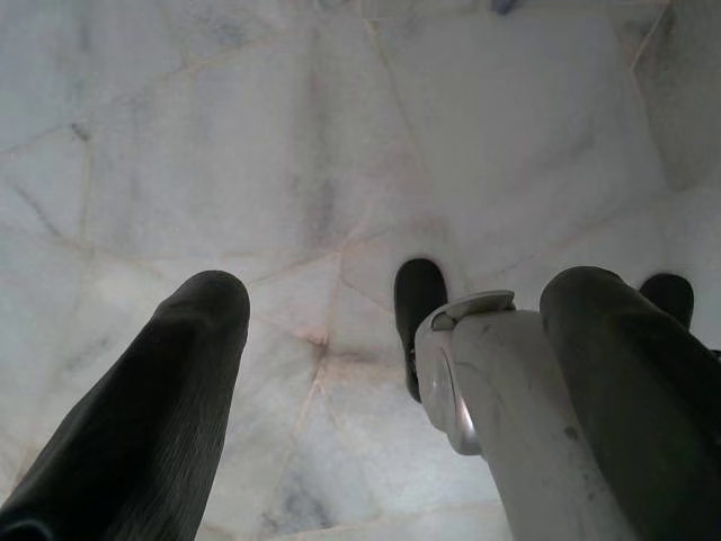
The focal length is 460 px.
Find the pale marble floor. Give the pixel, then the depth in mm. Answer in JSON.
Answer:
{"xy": [282, 148], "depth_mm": 595}

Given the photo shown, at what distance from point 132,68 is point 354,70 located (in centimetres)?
29.2

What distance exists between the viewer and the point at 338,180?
0.594m

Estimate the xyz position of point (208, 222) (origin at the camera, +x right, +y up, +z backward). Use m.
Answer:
(-0.206, 0.063, -0.610)

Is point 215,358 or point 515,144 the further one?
point 515,144

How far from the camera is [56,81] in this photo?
60.6 centimetres

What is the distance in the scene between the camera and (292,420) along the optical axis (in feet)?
2.043

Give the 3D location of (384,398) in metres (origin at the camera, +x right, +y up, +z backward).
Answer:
(0.027, -0.171, -0.612)

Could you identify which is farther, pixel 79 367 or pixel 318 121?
pixel 79 367

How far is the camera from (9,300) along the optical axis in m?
0.641

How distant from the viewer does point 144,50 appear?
59.5 centimetres

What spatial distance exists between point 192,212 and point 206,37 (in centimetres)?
22.5

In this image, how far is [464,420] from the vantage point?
246 millimetres

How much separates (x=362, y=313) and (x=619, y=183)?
366 millimetres

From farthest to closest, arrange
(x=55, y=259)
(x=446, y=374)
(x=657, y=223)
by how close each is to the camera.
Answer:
1. (x=55, y=259)
2. (x=657, y=223)
3. (x=446, y=374)

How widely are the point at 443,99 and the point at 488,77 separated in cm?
6.2

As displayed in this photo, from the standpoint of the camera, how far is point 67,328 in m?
0.638

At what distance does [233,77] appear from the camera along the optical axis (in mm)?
590
